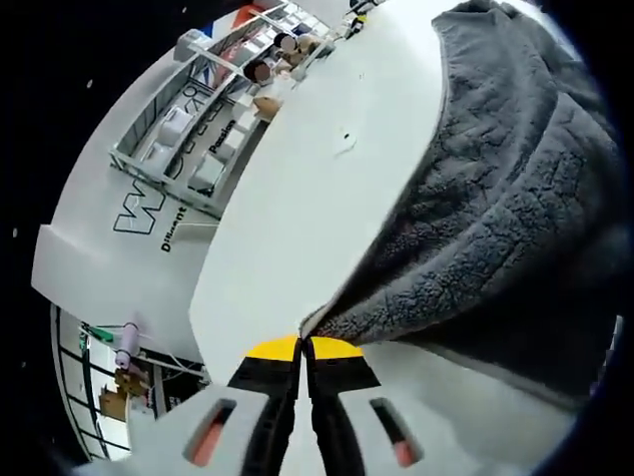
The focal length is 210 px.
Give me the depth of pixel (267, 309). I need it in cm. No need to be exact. 28
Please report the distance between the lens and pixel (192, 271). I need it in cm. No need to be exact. 204
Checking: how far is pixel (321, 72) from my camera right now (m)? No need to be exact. 0.67
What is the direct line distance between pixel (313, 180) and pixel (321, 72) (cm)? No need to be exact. 68
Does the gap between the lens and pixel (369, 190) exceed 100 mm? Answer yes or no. Yes.
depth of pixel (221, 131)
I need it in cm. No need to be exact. 224
